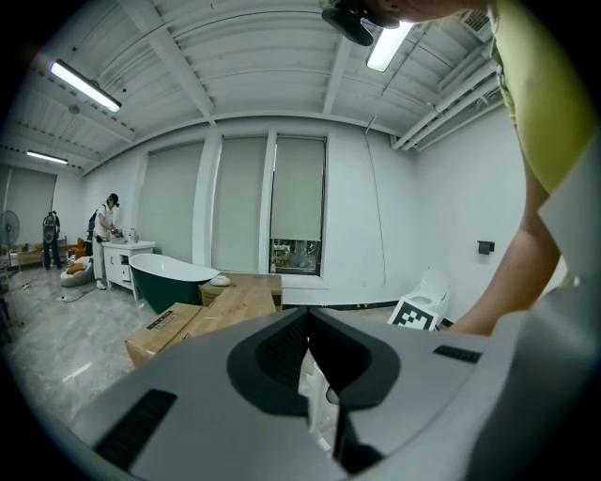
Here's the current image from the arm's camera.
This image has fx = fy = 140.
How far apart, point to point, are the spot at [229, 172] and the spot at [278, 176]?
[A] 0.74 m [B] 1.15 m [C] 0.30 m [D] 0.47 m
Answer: [A]
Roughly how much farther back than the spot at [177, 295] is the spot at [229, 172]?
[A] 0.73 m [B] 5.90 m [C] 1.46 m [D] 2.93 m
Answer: [A]
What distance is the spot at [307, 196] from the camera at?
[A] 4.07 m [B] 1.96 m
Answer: [B]
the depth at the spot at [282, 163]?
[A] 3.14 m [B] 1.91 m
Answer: [B]
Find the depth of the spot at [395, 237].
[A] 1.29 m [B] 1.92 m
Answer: [B]
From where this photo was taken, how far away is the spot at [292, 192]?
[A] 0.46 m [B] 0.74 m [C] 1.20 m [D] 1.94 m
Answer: [D]
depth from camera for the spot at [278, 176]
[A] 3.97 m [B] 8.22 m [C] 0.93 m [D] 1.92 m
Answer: [D]
